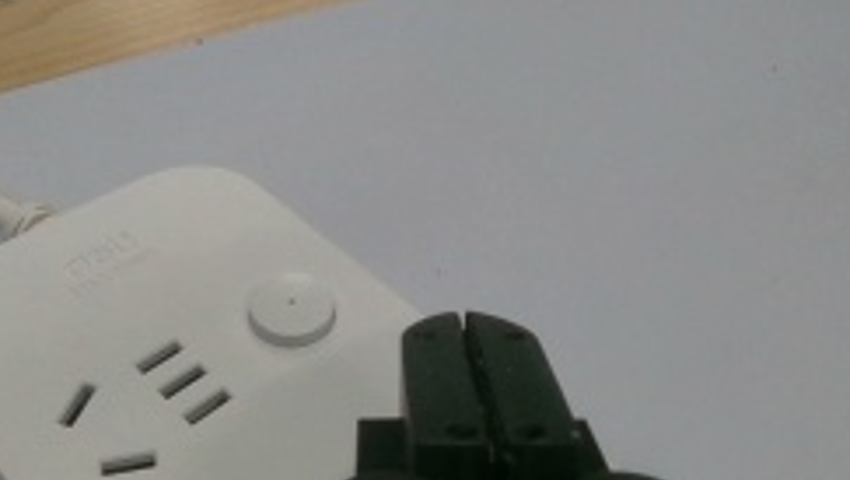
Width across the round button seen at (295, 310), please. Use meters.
0.014m
